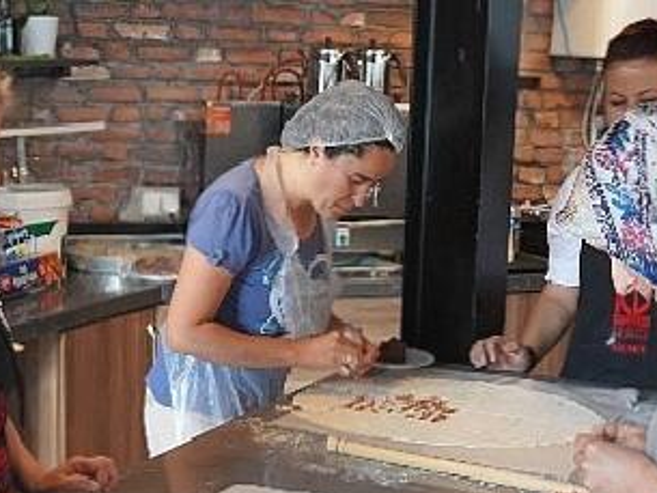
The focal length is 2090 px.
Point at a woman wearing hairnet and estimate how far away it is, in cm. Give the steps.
Pixel: (268, 268)
Opposite edges: (160, 453), (367, 87)
Span in pixels = sqrt((367 - 160)^2 + (453 - 87)^2) = 420 px
True span ≈ 71.6 cm
Depth = focal length * true span / span in pixels = 2090 * 71.6 / 420 = 356.3 cm
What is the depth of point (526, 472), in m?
3.013
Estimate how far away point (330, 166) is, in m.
3.514
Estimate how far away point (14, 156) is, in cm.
530.9
